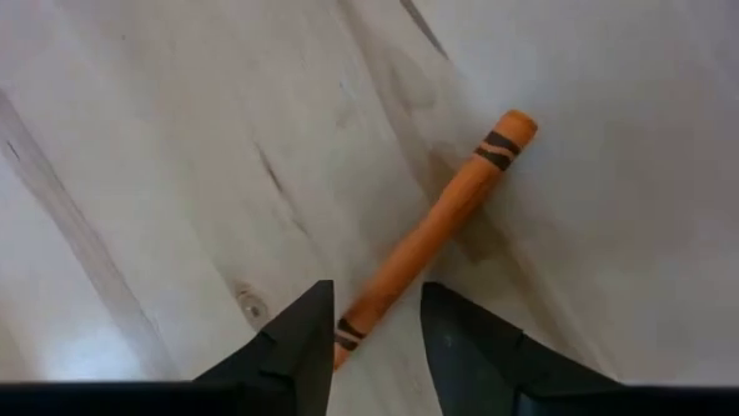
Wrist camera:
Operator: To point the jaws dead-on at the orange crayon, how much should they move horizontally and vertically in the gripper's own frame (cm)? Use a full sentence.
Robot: To point right at the orange crayon, I need to shift 1.2 centimeters right and 2.0 centimeters up.
